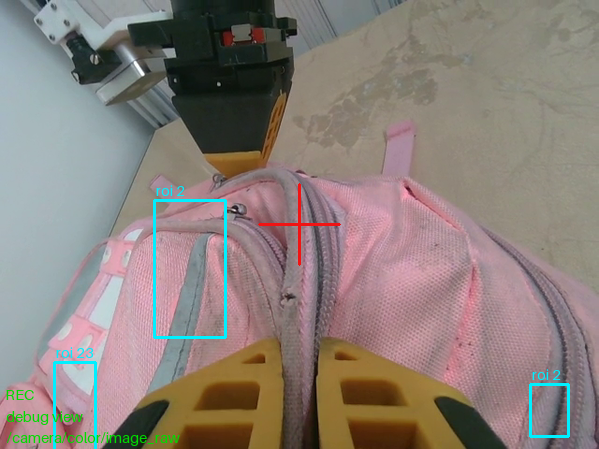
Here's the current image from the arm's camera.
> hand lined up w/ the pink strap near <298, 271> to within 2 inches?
Yes.
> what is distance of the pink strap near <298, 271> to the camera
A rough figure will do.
Depth: 4 inches.
